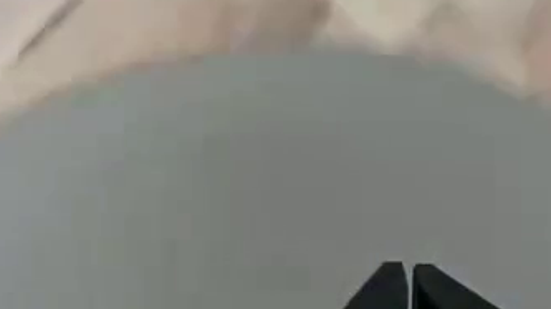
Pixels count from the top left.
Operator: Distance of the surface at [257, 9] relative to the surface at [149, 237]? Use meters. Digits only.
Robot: 0.083
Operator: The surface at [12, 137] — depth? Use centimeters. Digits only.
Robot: 18.1
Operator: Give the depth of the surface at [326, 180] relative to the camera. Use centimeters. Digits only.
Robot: 18.7
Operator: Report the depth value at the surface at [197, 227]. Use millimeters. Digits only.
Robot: 185
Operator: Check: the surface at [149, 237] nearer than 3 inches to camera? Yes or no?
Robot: No.
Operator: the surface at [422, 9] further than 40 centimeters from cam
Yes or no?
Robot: No.
